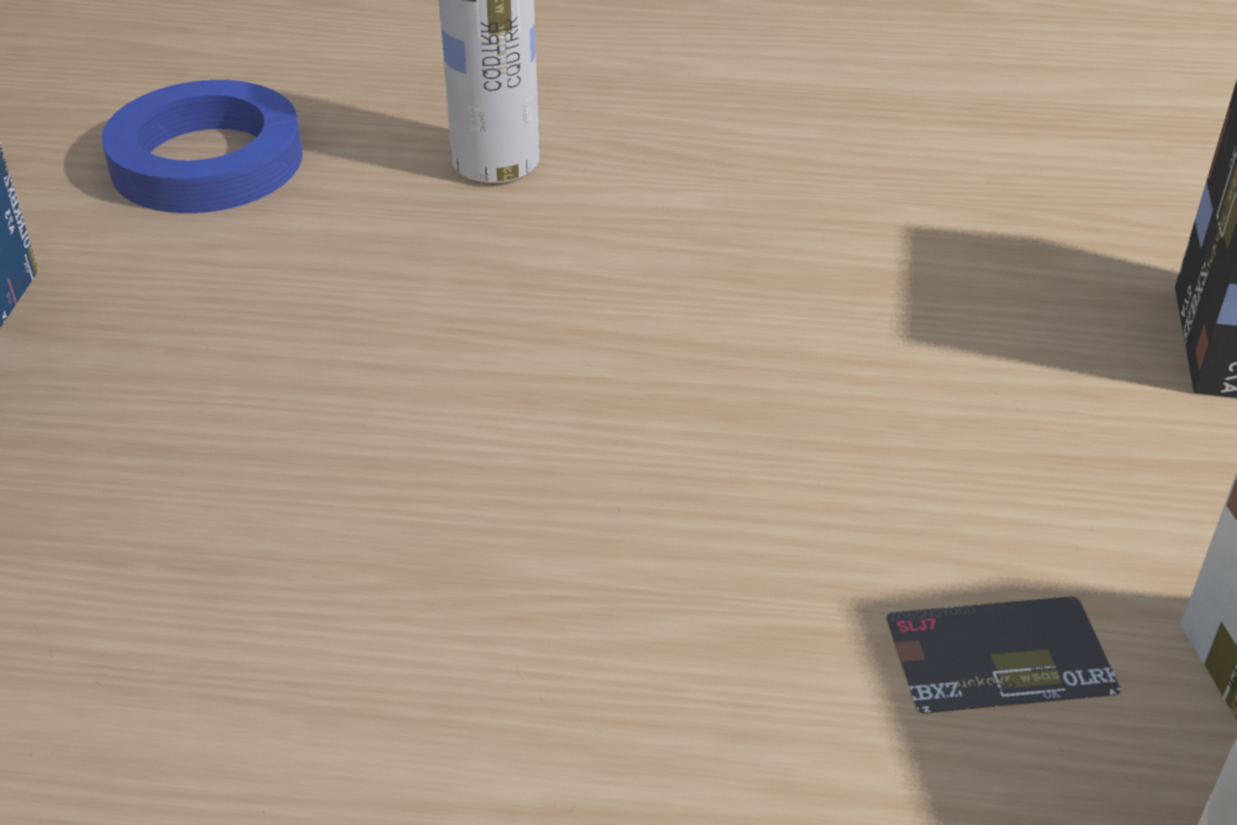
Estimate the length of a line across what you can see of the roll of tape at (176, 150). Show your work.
Real span ≈ 11.2 cm
Edges: (106, 162), (299, 130)
Span in pixels = sqrt((299 - 106)^2 + (162 - 130)^2) = 196 px
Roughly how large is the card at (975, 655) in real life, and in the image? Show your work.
Real span ≈ 8.6 cm
Edges: (901, 663), (1100, 644)
Span in pixels = sqrt((1100 - 901)^2 + (663 - 644)^2) = 200 px
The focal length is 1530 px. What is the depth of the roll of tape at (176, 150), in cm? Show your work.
Depth = focal length * real span / span in pixels = 1530 * 11.2 / 196 = 87.4 cm
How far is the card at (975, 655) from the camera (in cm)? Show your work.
Depth = focal length * real span / span in pixels = 1530 * 8.6 / 200 = 65.8 cm
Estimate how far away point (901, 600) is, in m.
0.67
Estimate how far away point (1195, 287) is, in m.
0.79
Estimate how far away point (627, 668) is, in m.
0.64
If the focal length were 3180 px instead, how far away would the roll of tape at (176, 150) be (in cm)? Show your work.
Depth = focal length * real span / span in pixels = 3180 * 11.2 / 196 = 181.7 cm
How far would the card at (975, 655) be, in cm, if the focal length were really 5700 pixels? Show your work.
Depth = focal length * real span / span in pixels = 5700 * 8.6 / 200 = 245.1 cm
